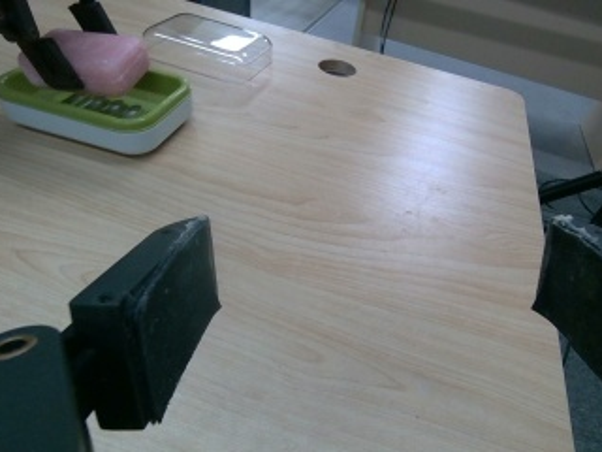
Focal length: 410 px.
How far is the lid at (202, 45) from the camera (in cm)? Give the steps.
True span ≈ 13.6 cm
Edges: (146, 30), (267, 64)
Apparent span = sqrt((267 - 146)^2 + (64 - 30)^2) = 126 px
Depth = focal length * true span / apparent span = 410 * 13.6 / 126 = 44.3 cm
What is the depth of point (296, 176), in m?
0.351
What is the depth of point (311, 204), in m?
0.328
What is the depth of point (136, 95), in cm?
37.3
